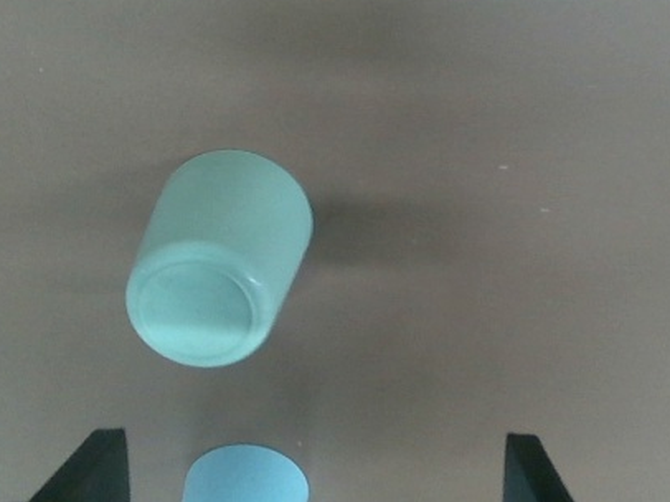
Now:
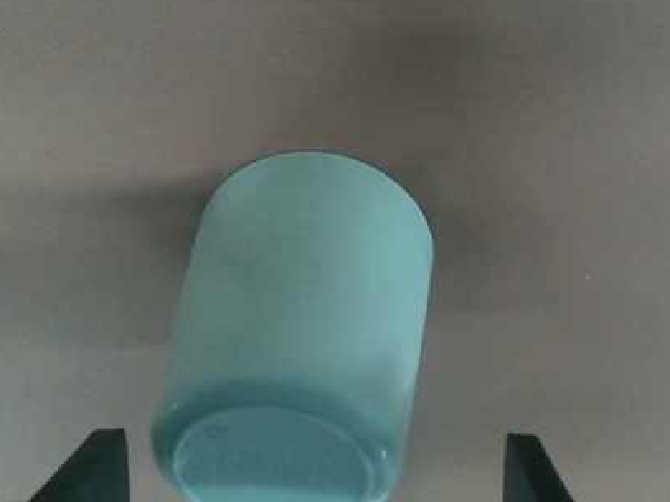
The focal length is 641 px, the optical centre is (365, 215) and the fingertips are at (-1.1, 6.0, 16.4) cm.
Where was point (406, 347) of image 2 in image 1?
[286, 257]
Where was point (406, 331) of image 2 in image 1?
[287, 248]
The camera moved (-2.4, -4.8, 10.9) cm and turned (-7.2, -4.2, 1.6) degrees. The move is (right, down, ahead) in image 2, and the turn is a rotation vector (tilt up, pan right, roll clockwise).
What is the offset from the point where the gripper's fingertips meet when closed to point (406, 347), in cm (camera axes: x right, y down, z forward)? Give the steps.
Same point in image 1: (286, 257)
Lens distortion: small
With the camera's turn undone = (286, 257) rotated by (7.2, 4.2, -1.6) degrees = (334, 178)
Shift in y = 178 − 347 = -169 px
Pixels from centre = 178 − 215 = -37 px
Depth = (focal length × move down − pixels from centre × move ahead) / shift = (641 × (-4.8) − (-37) × 10.9) / (-169) = (-3076.8 − (-403.3)) / (-169) = -2673.5 / (-169) = 15.8 cm
Right of the camera = (x − centre x) × depth / focal length = (406 − 365) × 15.8 / 641 = 1.0 cm
Down from the camera = (y − centre y) × depth / focal length = (347 − 215) × 15.8 / 641 = 3.3 cm
Offset = (right, down, depth) − fingertips = (1.0, 3.3, 15.8) − (-1.1, 6.0, 16.4) = (2.1, -2.7, -0.6) cm
Between the fingers? no
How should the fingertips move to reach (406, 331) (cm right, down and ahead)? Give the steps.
Same point in image 1: (287, 248)
Lens distortion: small
With the camera's turn undone = (287, 248) rotated by (7.2, 4.2, -1.6) degrees = (334, 169)
Shift in y = 169 − 331 = -162 px
Pixels from centre = 169 − 215 = -46 px
Depth = (focal length × move down − pixels from centre × move ahead) / shift = (641 × (-4.8) − (-46) × 10.9) / (-162) = (-3076.8 − (-501.4)) / (-162) = -2575.4 / (-162) = 15.9 cm
Right of the camera = (x − centre x) × depth / focal length = (406 − 365) × 15.9 / 641 = 1.0 cm
Down from the camera = (y − centre y) × depth / focal length = (331 − 215) × 15.9 / 641 = 2.9 cm
Offset = (right, down, depth) − fingertips = (1.0, 2.9, 15.9) − (-1.1, 6.0, 16.4) = (2.1, -3.1, -0.5) cm
Between the fingers? no
